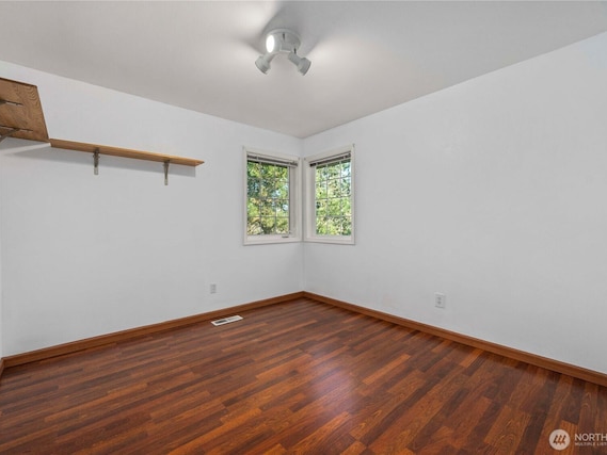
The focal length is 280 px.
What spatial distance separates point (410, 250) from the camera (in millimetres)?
3100

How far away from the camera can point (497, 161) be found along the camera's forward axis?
245 cm

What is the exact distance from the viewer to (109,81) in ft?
8.61

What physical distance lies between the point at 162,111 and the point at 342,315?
3161 millimetres

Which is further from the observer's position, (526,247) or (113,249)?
(113,249)

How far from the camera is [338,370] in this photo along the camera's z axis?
218cm

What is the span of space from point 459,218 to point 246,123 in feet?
9.24

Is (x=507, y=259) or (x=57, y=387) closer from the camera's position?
(x=57, y=387)

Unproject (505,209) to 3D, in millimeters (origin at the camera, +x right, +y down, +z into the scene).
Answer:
(1743, -156, 2407)

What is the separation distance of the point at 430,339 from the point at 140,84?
12.3 feet

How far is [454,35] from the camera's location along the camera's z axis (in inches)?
78.9

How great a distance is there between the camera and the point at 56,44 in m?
2.09

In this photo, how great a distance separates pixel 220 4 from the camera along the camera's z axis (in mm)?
1727

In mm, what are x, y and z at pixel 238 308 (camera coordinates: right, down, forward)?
(-837, 1051, 3654)

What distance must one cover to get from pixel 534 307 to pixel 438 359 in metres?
0.87

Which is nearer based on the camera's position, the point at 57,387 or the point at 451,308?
the point at 57,387

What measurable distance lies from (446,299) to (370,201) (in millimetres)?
1390

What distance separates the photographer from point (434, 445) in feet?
4.71

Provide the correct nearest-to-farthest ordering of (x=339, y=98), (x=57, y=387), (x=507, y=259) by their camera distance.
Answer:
(x=57, y=387) < (x=507, y=259) < (x=339, y=98)

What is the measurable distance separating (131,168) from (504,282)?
3687 millimetres

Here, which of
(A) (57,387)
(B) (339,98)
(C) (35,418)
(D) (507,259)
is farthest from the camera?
(B) (339,98)

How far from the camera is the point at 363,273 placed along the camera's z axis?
11.8ft

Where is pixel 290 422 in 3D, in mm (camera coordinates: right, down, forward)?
(-70, 1115, 1607)
